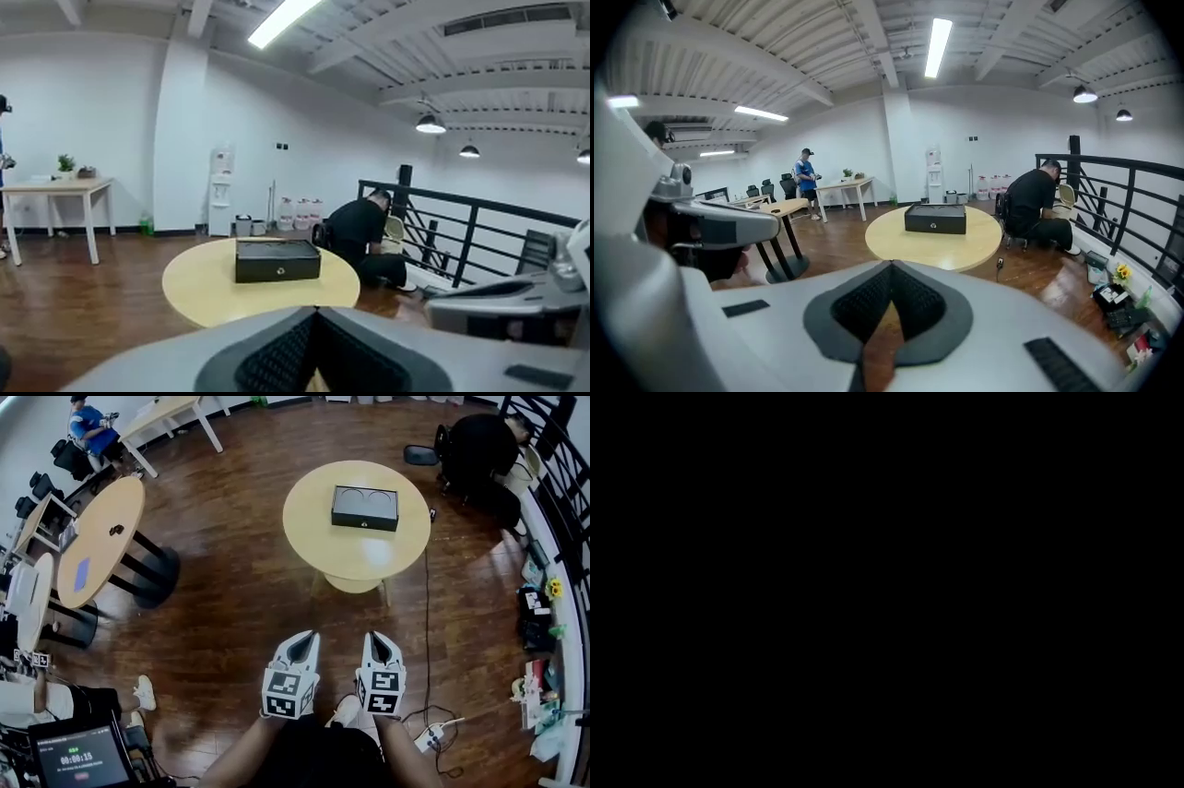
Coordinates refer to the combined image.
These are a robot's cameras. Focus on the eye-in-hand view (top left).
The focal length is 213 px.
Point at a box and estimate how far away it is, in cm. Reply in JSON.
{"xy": [275, 260], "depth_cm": 55.7}
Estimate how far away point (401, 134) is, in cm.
490.7
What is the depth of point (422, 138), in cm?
549.9
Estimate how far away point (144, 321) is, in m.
1.06
